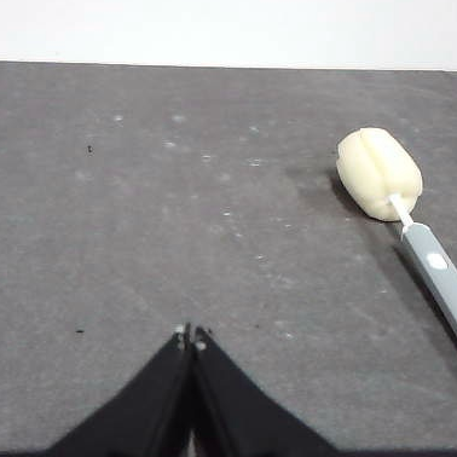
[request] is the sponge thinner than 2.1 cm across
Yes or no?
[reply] No.
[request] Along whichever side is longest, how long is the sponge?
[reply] 7.7 cm.
